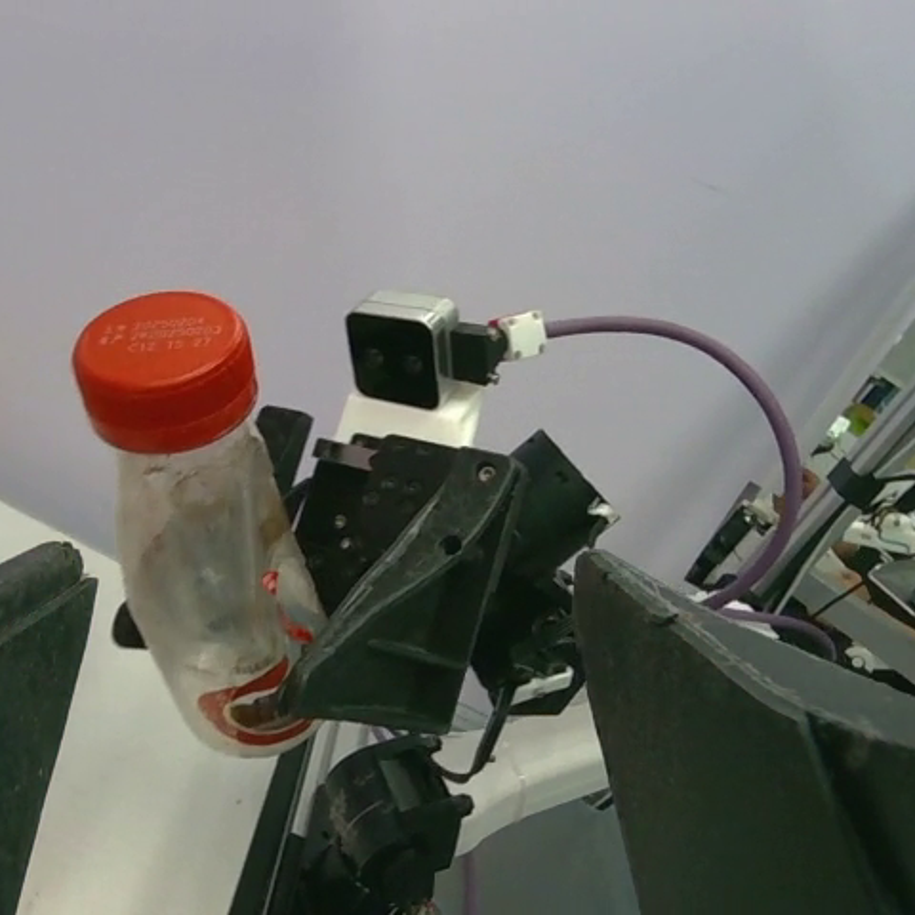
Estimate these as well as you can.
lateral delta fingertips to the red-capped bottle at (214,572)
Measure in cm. Left 3.1 centimetres
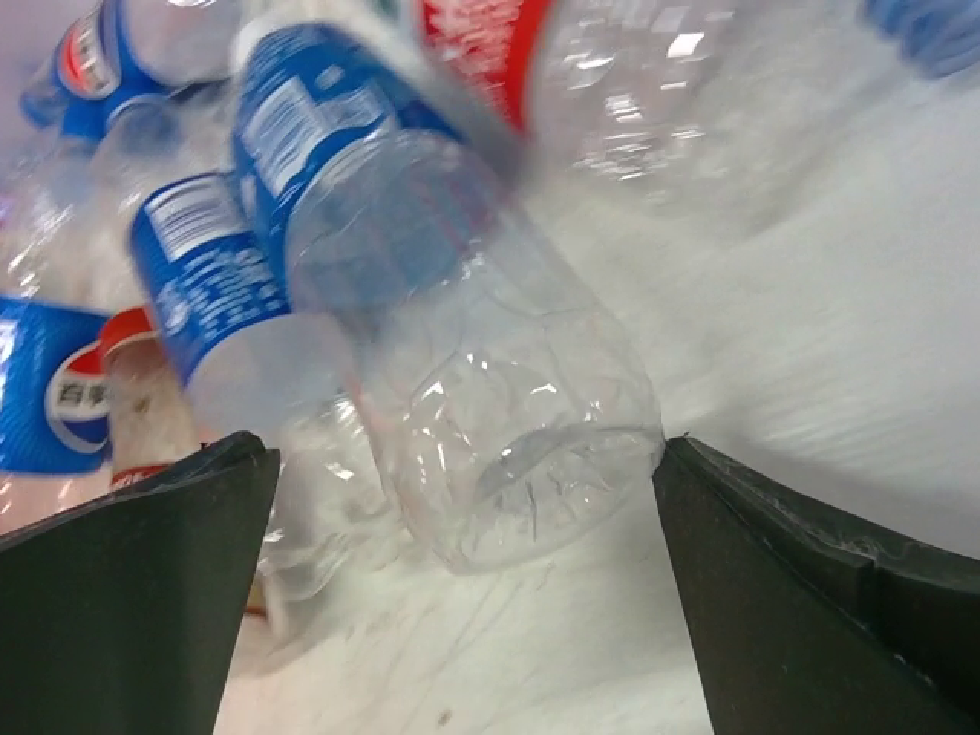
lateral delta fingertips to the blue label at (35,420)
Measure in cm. Left 18.9 centimetres
